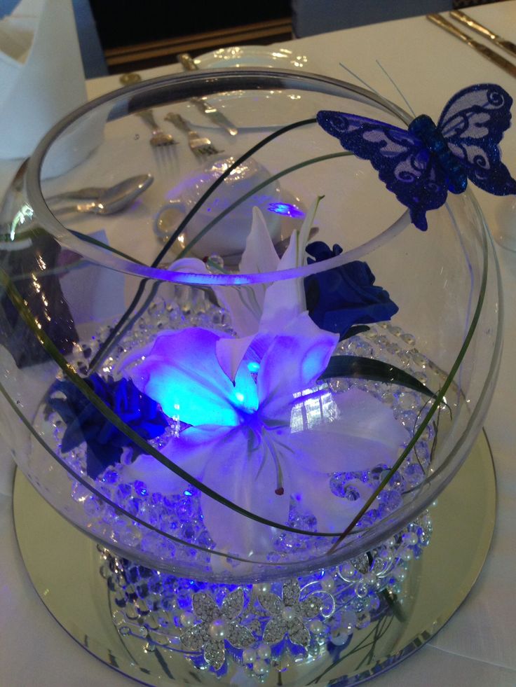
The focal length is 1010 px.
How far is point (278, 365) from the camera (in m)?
0.75
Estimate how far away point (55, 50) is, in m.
1.16
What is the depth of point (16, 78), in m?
1.14
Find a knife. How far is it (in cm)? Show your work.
Position in the image: (205, 103)
Edge pixels: (179, 54), (231, 135)
Span in the image = sqrt((231 - 179)**2 + (135 - 54)**2) = 96 px
Physical span ~ 9.8 cm
Depth = focal length * physical span / span in the image = 1010 * 9.8 / 96 = 103.1 cm
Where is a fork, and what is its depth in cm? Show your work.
Position in the image: (193, 136)
Edge pixels: (168, 113), (216, 154)
Span in the image = sqrt((216 - 168)**2 + (154 - 113)**2) = 63 px
Physical span ~ 6.7 cm
Depth = focal length * physical span / span in the image = 1010 * 6.7 / 63 = 107.4 cm
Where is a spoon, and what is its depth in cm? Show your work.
Position in the image: (105, 197)
Edge pixels: (52, 211), (151, 183)
Span in the image = sqrt((151 - 52)**2 + (211 - 183)**2) = 103 px
Physical span ~ 11.2 cm
Depth = focal length * physical span / span in the image = 1010 * 11.2 / 103 = 109.8 cm
